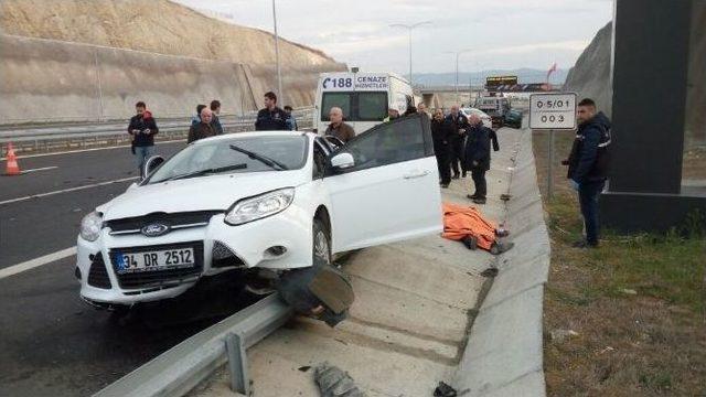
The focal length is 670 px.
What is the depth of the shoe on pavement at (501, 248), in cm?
933.6
